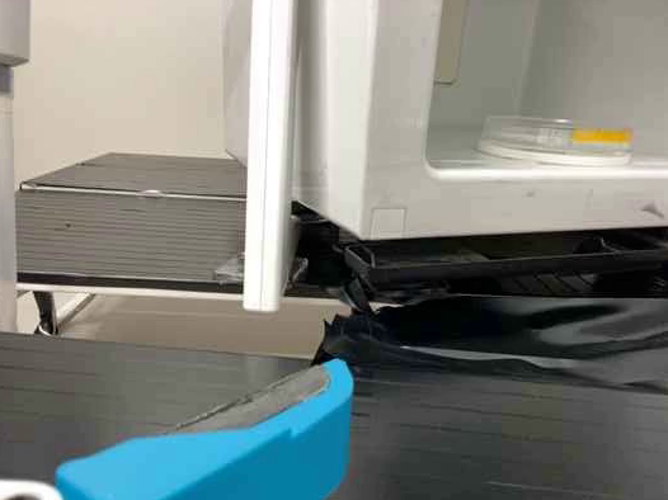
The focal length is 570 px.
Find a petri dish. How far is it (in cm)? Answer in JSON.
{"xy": [532, 138], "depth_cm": 35.4}
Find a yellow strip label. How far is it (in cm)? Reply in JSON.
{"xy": [588, 136], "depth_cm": 35.1}
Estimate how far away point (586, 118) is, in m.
0.514
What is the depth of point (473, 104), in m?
0.573
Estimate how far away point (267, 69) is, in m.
0.292
